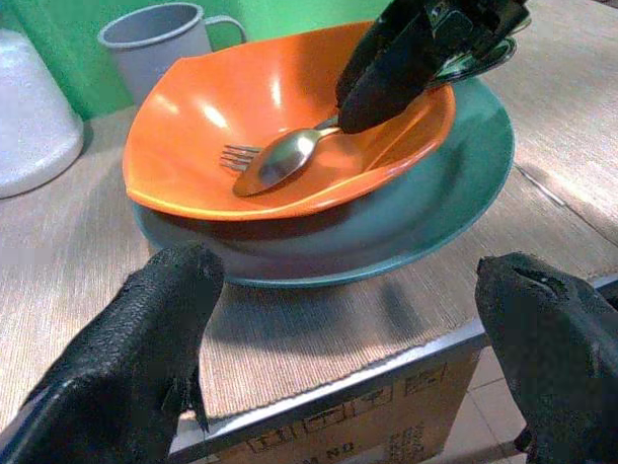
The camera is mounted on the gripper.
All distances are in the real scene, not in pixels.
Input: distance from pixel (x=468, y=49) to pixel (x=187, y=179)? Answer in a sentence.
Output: The 3D distance between pixel (x=468, y=49) and pixel (x=187, y=179) comes to 0.162 m.
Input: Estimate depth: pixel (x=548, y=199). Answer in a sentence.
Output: The distance between the lens and pixel (x=548, y=199) is 0.232 m.
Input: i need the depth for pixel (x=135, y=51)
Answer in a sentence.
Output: Seen from the camera, pixel (x=135, y=51) lies at a depth of 0.295 m.
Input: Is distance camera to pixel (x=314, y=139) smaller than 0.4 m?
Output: Yes.
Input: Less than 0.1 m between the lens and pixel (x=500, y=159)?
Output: No.
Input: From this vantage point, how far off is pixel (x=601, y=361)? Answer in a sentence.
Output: From where the picture was taken, pixel (x=601, y=361) is about 0.060 m away.
